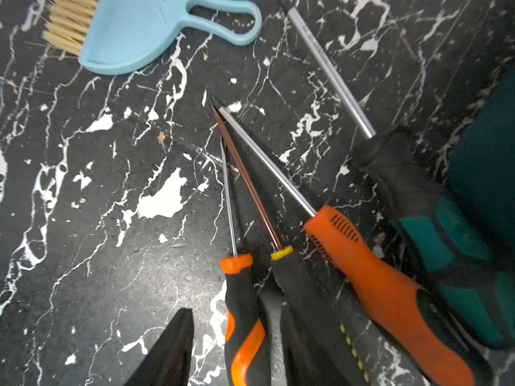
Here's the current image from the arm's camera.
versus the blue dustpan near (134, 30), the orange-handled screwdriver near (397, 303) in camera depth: closer
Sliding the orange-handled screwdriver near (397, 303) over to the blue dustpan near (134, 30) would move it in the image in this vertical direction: up.
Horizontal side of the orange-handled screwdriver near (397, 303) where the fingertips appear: left
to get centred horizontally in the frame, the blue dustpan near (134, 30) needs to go right.
